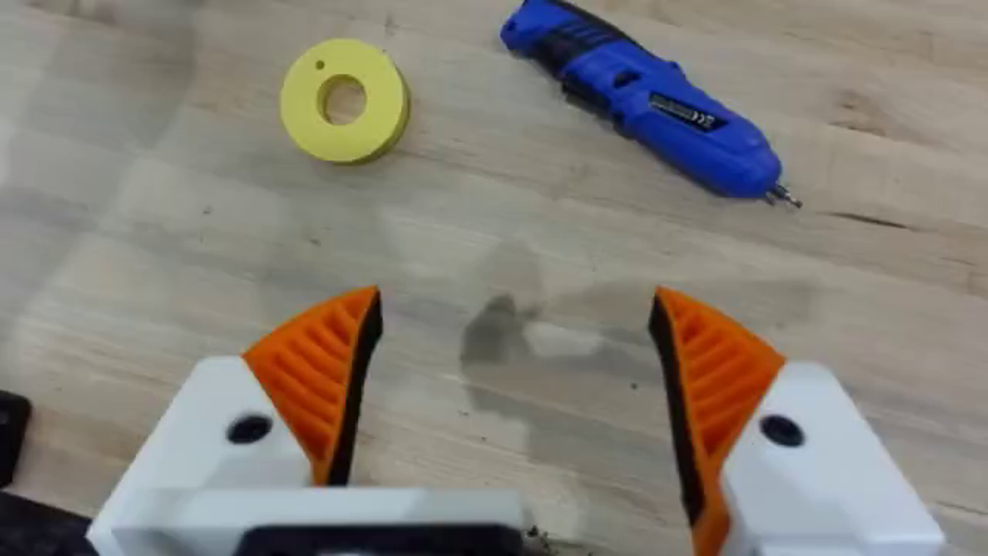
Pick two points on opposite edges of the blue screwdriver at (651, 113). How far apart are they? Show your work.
True span ~ 5.4 cm
Endpoints: (635, 140), (681, 69)
Span in the image = sqrt((681 - 635)**2 + (140 - 69)**2) = 85 px
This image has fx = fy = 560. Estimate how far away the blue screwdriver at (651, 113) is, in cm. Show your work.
Depth = focal length * true span / span in the image = 560 * 5.4 / 85 = 35.6 cm
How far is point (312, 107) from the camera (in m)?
0.40
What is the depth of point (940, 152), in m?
0.39
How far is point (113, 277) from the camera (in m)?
0.43
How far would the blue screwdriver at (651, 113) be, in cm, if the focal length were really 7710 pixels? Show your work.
Depth = focal length * true span / span in the image = 7710 * 5.4 / 85 = 489.8 cm
